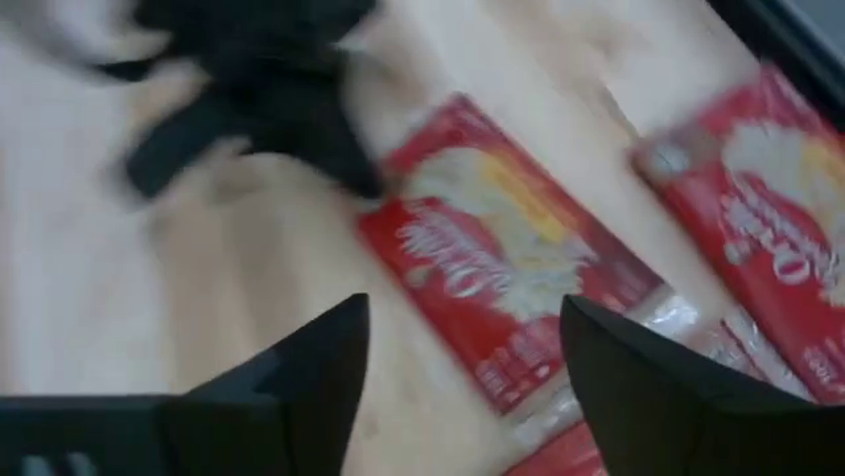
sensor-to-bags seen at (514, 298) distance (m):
0.214
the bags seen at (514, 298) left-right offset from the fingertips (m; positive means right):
0.034
